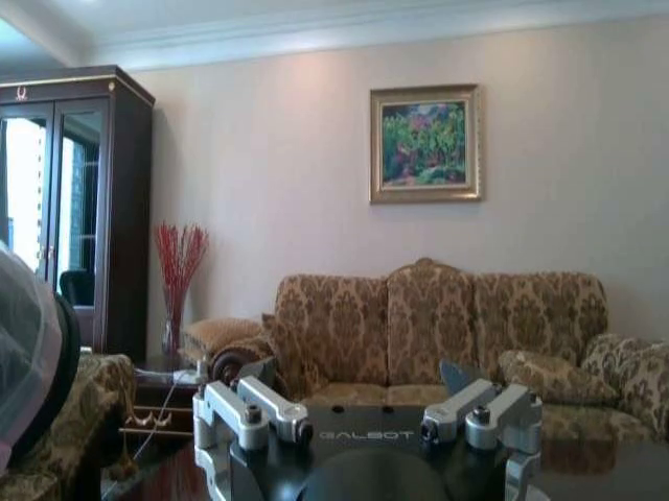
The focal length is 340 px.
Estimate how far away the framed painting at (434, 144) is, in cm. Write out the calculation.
Real size ≈ 77.3 cm
Endpoints: (371, 144), (480, 144)
Apparent size = 480 - 371 = 109 px
Distance = focal length × real size / apparent size = 340 × 77.3 / 109 = 241.1 cm
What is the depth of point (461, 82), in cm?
248.2
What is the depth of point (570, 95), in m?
2.362
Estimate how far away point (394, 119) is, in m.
2.515
